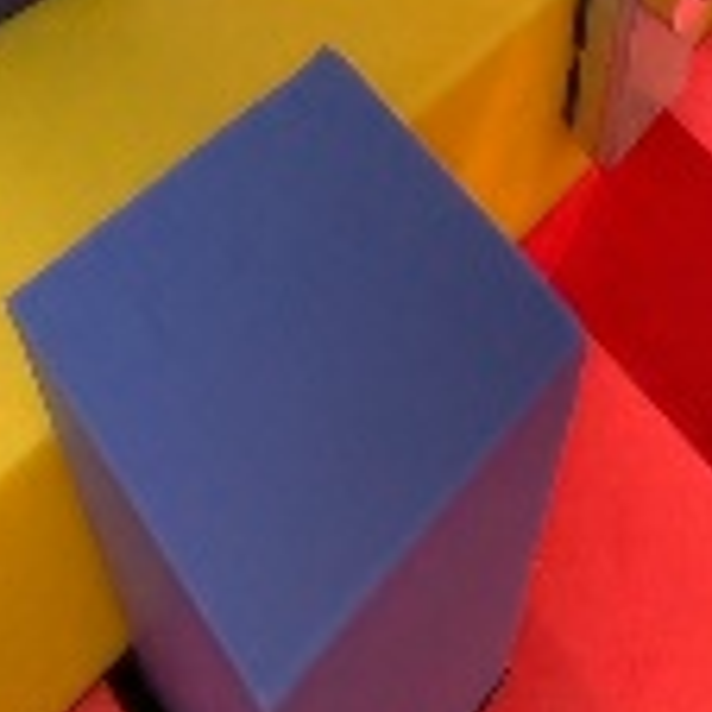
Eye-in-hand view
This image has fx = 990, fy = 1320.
depth to the surface at (40, 34):
11.1 centimetres.
depth to the surface at (78, 103):
10.6 centimetres.
depth to the surface at (255, 431):
6.8 centimetres.
depth to the surface at (97, 437):
6.8 centimetres.
depth to the surface at (551, 513):
12.6 centimetres.
depth to the surface at (103, 362):
7.0 centimetres.
